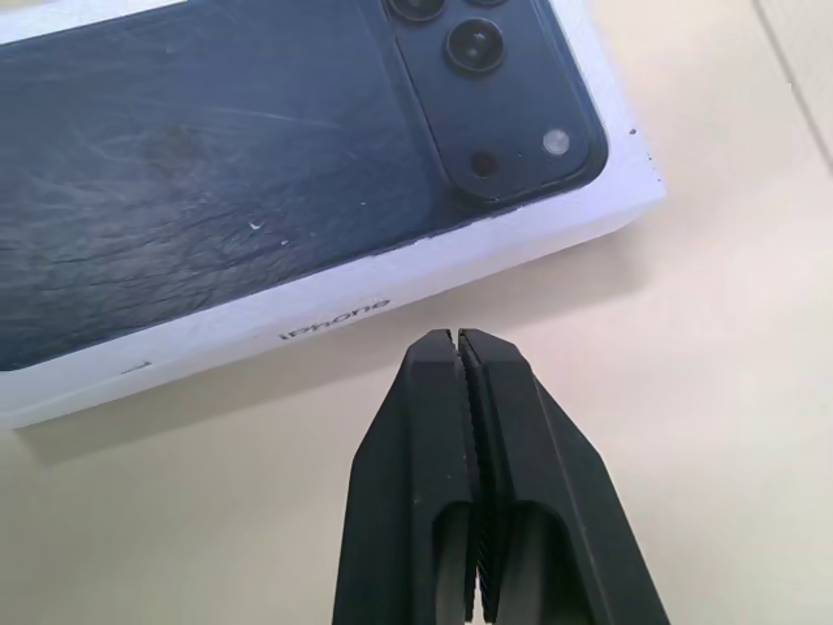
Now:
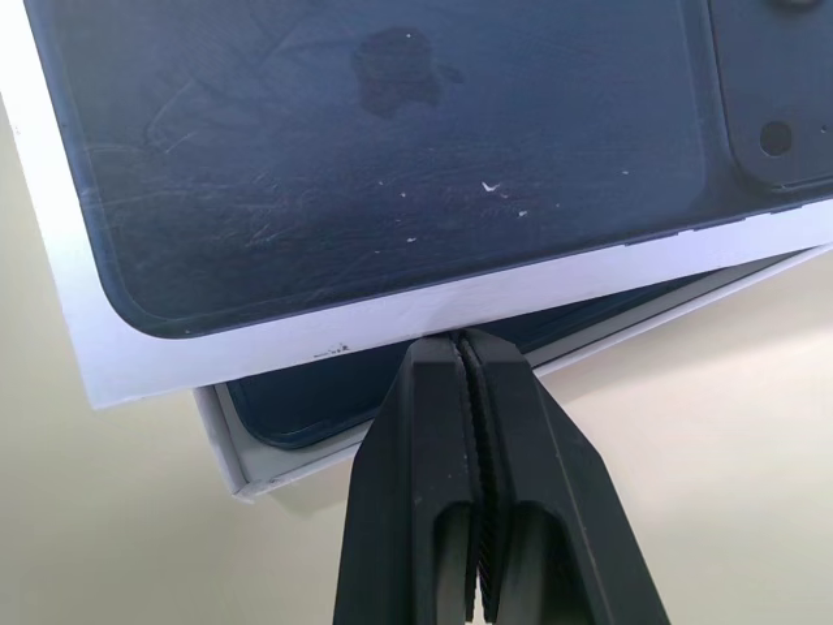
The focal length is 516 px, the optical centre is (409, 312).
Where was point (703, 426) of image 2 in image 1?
hidden
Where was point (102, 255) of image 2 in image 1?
out of view
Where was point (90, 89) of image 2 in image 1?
out of view
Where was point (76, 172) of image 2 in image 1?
out of view
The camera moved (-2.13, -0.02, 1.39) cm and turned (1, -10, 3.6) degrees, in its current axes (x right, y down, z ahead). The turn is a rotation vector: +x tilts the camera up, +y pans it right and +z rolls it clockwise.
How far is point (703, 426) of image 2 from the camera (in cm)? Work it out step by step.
Match in image 1: hidden, so can't triangulate
Estimated depth ≈ 13.4 cm
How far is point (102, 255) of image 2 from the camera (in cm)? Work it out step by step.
Match in image 1: out of view, so can't triangulate
Estimated depth ≈ 8.3 cm
